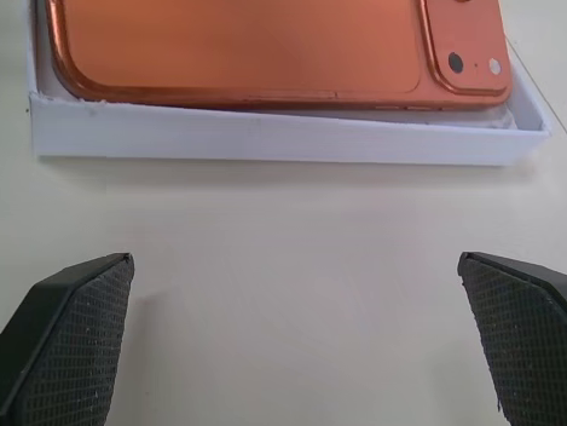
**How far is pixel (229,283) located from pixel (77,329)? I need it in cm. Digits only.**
5.9

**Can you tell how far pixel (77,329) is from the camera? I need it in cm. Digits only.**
7.0

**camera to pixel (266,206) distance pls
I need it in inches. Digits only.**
5.6

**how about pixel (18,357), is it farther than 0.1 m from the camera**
No

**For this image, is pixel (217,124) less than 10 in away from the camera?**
Yes

